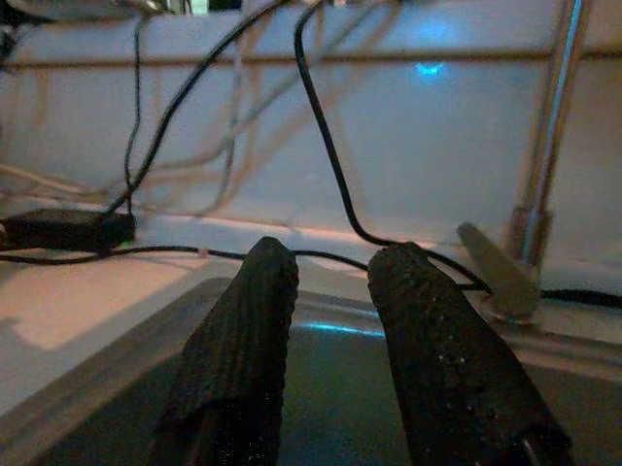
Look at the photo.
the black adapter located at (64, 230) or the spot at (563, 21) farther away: black adapter located at (64, 230)
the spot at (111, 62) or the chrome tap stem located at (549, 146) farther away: spot at (111, 62)
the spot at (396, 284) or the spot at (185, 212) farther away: spot at (185, 212)
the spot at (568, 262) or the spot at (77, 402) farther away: spot at (568, 262)
